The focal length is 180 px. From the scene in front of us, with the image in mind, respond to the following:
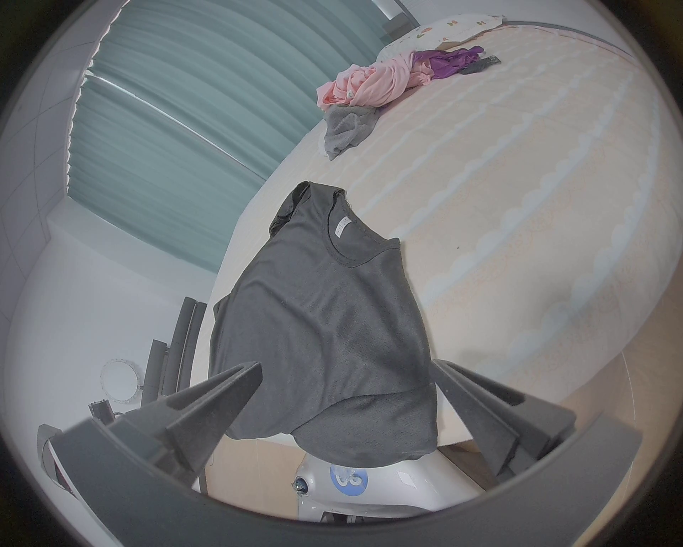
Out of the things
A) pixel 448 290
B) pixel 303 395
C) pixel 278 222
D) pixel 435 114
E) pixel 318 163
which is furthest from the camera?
pixel 318 163

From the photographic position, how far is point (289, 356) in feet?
0.744

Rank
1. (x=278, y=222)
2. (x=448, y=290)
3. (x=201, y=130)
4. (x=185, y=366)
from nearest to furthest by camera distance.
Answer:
(x=448, y=290), (x=278, y=222), (x=201, y=130), (x=185, y=366)

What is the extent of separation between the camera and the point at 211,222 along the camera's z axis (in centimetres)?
173.4

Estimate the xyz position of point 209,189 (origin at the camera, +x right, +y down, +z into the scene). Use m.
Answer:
(-1.275, -0.819, 1.449)

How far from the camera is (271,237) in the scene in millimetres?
468

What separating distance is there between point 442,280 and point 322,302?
140 millimetres

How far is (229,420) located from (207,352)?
0.712 m

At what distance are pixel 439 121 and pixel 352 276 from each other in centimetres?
28.2

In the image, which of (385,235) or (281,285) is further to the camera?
(281,285)

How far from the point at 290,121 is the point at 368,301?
1.641m

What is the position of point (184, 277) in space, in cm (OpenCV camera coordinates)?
(-204.0, 4.2, 195.6)

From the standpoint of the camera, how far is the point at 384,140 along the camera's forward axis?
300 mm

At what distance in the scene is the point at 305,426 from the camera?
0.529 ft

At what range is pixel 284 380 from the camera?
8.53 inches

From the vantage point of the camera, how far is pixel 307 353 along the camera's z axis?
0.206m

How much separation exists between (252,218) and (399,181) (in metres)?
0.866

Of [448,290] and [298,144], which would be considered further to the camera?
[298,144]

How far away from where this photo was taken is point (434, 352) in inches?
4.85

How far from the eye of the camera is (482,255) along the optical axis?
0.123 meters

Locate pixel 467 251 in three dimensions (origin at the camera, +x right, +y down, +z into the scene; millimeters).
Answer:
(105, -19, 134)

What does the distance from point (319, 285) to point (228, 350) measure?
33.5 cm
